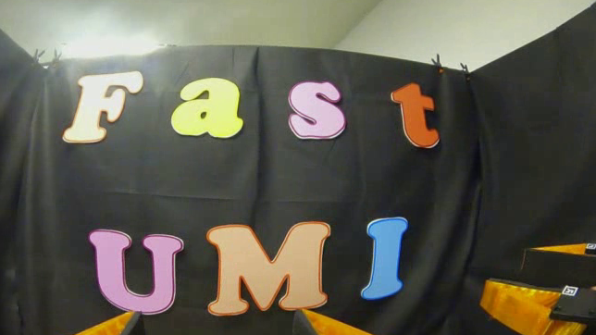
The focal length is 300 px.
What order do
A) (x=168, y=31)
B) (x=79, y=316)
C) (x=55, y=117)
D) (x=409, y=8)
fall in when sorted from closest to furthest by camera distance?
(x=79, y=316), (x=55, y=117), (x=409, y=8), (x=168, y=31)

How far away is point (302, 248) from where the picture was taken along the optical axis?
0.786 m

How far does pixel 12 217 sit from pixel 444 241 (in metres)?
1.416

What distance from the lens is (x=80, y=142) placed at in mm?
773

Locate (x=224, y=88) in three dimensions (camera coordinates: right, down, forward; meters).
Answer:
(-0.233, -0.301, 0.928)

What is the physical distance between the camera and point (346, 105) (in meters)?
0.952

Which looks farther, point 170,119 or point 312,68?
point 312,68

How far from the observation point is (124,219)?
2.353ft

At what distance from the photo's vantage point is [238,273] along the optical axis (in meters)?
0.739

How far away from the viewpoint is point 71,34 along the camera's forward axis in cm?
174.4

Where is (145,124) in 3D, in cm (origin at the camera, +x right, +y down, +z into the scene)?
(-47.3, -16.1, 83.5)

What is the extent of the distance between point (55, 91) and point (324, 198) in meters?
1.097

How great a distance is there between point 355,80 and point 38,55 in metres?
1.321

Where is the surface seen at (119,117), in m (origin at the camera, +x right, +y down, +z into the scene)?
(-0.574, -0.195, 0.831)

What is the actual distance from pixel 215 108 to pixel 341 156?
0.425 metres

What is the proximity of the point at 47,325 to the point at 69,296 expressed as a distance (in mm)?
174

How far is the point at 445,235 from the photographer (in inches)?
33.90

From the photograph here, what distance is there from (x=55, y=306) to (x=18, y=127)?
74.4cm

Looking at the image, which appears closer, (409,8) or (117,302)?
(117,302)

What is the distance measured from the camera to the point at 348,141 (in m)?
0.907

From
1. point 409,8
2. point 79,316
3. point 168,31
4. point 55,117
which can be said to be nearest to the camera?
point 79,316

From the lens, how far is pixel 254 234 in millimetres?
770

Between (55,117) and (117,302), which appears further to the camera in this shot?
(55,117)
